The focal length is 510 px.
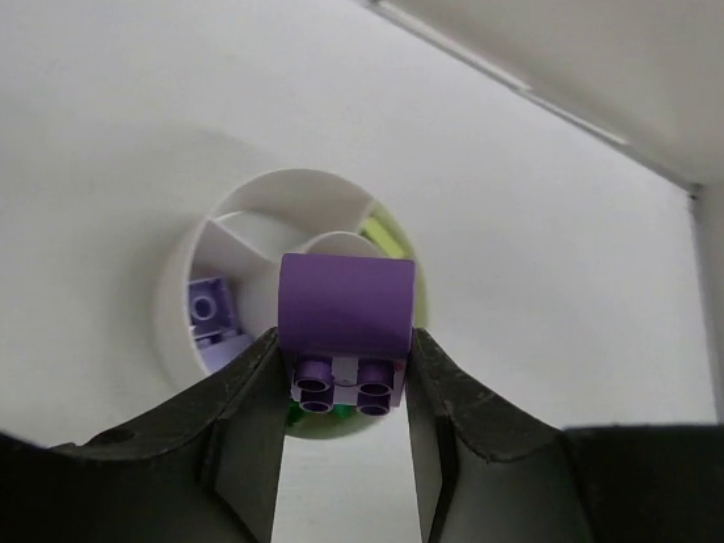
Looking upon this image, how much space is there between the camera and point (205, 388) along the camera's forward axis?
9.7 cm

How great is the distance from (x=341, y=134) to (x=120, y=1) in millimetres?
181

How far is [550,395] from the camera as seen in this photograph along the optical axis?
0.505 metres

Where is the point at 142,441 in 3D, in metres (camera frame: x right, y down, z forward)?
(-0.030, 0.023, 0.069)

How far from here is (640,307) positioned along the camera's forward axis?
63.6cm

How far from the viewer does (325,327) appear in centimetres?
12.1

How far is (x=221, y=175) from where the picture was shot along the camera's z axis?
36.1 centimetres

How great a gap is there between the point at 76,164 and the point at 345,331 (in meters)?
0.265

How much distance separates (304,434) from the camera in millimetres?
257

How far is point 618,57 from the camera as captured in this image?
0.576m

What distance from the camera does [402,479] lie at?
15.30 inches

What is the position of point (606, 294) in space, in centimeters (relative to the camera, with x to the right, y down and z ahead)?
(28.8, 2.7, 59.9)

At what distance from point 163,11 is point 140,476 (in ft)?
1.282

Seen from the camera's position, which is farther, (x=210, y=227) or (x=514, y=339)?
(x=514, y=339)

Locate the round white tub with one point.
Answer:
[257,203]

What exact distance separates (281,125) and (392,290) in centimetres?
30.9

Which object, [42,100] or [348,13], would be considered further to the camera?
[348,13]

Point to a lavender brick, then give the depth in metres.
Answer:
(345,304), 0.120 metres
